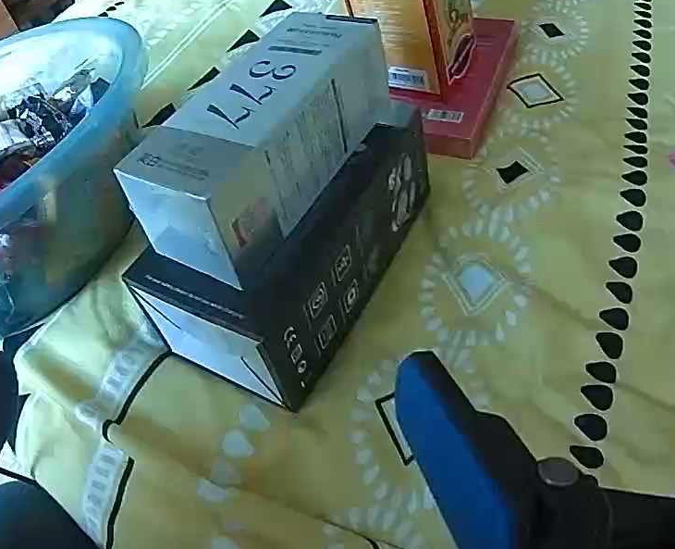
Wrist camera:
* **the surface at (193, 103) camera distance:** 267 millimeters
* **the surface at (36, 475) camera distance:** 309 millimeters
* **the surface at (429, 51) camera distance:** 390 millimeters
* **the surface at (582, 318) camera distance:** 301 millimeters
